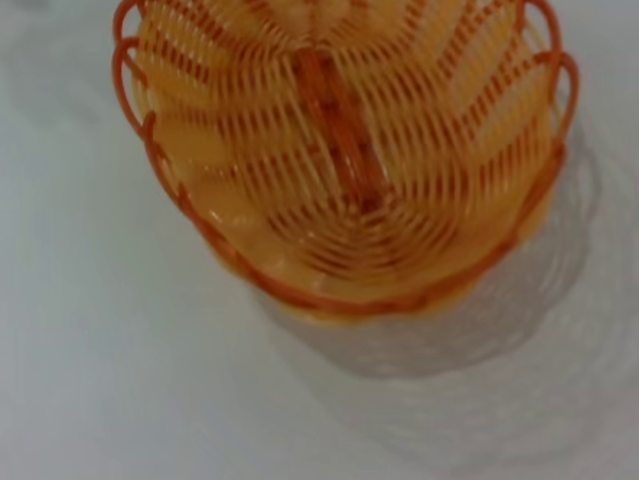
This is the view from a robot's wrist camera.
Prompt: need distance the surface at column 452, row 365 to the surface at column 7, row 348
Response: 152mm

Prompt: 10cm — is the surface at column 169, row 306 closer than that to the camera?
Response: No

